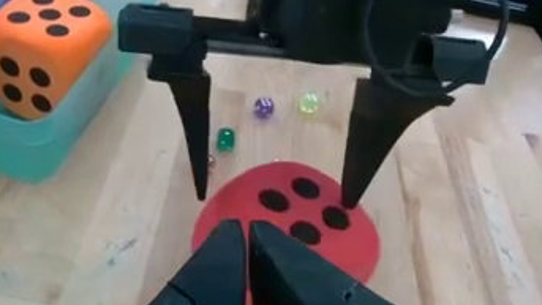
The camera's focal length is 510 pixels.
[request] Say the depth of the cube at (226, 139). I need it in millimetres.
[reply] about 419 mm
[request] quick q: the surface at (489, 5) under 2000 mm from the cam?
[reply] yes
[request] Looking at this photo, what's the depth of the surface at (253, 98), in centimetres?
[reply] about 48.1 cm
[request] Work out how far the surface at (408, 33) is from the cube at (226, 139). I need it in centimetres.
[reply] about 23.8 cm
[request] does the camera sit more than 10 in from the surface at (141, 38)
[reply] no
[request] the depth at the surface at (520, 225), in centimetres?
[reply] about 44.4 cm
